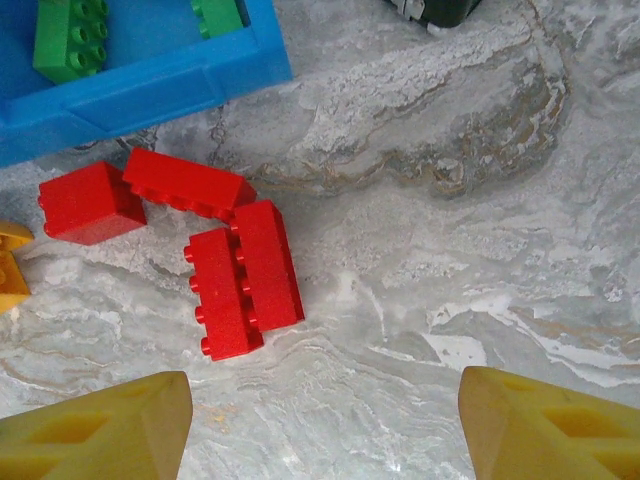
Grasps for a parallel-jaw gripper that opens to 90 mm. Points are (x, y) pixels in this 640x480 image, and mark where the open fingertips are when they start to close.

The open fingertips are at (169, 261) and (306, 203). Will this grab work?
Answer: Yes

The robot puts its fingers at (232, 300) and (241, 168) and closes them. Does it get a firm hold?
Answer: No

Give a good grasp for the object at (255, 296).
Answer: [[178, 264], [296, 200]]

